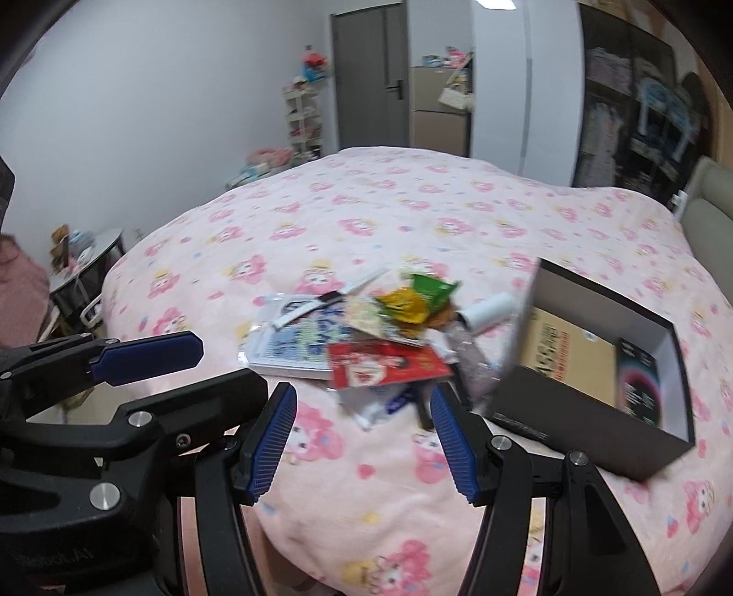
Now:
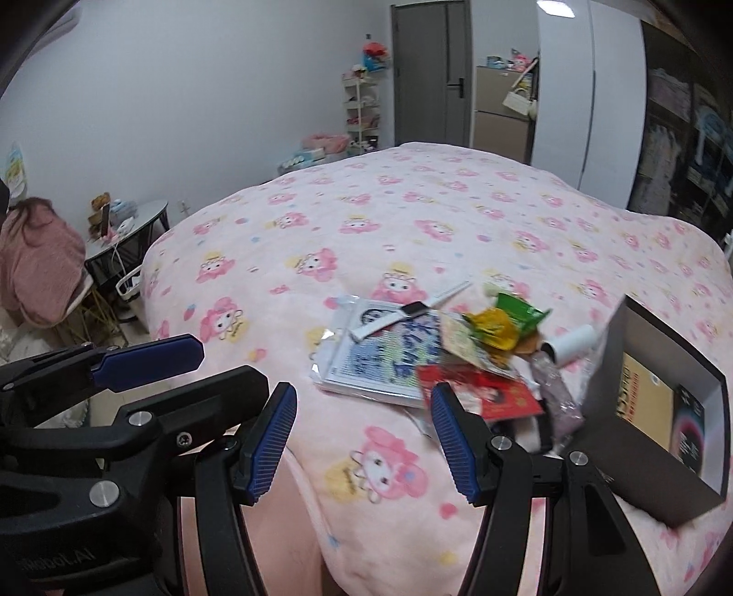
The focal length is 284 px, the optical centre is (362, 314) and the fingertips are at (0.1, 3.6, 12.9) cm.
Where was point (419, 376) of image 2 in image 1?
[330, 353]
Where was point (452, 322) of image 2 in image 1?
[362, 304]
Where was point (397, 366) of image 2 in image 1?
[312, 346]
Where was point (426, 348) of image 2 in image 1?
[339, 329]
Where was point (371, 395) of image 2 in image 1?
[287, 372]
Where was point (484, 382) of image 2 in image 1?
[390, 351]
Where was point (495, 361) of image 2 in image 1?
[405, 334]
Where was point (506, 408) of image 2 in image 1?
[410, 372]
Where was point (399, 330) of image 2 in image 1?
[315, 317]
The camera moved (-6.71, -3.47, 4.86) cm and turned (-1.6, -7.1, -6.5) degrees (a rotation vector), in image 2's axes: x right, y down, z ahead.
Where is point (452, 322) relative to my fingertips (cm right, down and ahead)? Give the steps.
Same point in image 1: (362, 304)
Lens distortion: too large to triangulate
Depth ≈ 36.2 cm
Right of the camera ≈ 12.0 cm
Down from the camera ≈ 1.2 cm
Offset = (right, down, depth) − fingertips = (12.0, 1.2, 36.2) − (0.1, 3.6, 12.9) = (11.9, -2.4, 23.3) cm
Would the fingertips close on that exact spot? no
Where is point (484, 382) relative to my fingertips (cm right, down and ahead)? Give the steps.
Same point in image 1: (390, 351)
Lens distortion: too large to triangulate
Depth ≈ 29.8 cm
Right of the camera ≈ 14.0 cm
Down from the camera ≈ 7.8 cm
Offset = (right, down, depth) − fingertips = (14.0, 7.8, 29.8) − (0.1, 3.6, 12.9) = (13.9, 4.2, 16.9) cm
Would the fingertips close on that exact spot? no
